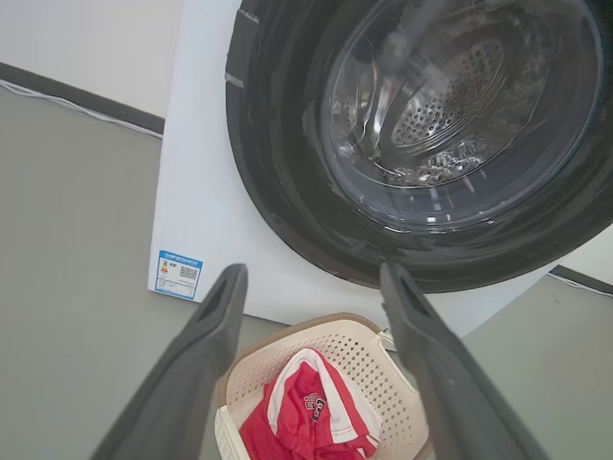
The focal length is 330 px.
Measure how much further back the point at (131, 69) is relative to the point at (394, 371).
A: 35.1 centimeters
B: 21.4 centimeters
A
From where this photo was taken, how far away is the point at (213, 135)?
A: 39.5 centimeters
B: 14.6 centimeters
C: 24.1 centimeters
A
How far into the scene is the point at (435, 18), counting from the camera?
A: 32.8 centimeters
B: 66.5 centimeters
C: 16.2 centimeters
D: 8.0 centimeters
A
